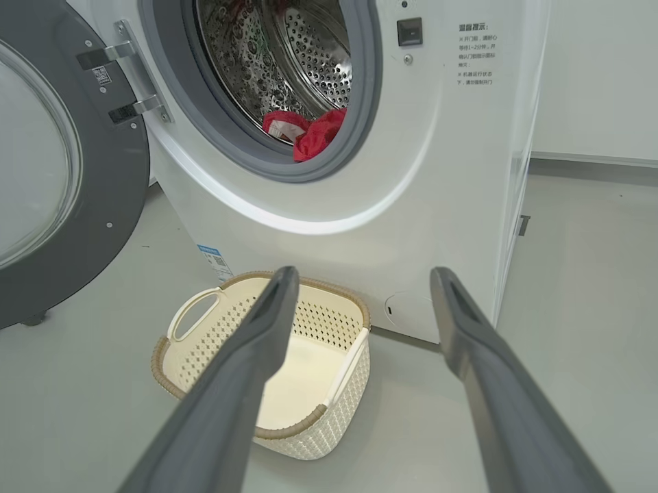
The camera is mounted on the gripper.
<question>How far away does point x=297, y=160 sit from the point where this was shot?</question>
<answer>0.507 metres</answer>
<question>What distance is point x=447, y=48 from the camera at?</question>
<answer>0.287 metres</answer>
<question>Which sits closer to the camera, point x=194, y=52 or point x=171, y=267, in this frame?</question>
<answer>point x=194, y=52</answer>
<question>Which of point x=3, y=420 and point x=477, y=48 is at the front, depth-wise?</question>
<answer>point x=477, y=48</answer>
